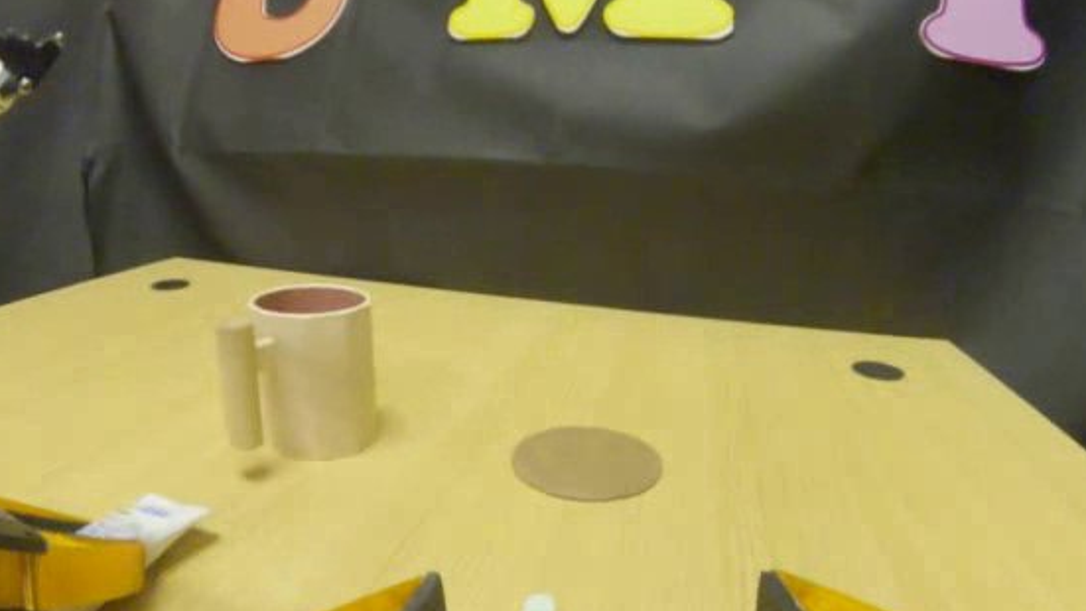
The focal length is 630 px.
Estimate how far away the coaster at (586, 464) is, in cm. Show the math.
Actual size ≈ 9.0 cm
Edge pixels: (513, 465), (663, 465)
Size in pixels = 663 - 513 = 150 px
Depth = focal length × actual size / size in pixels = 630 × 9.0 / 150 = 37.8 cm
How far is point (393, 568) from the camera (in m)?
0.249
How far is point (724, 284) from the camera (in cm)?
72.6
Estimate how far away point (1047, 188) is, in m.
0.590
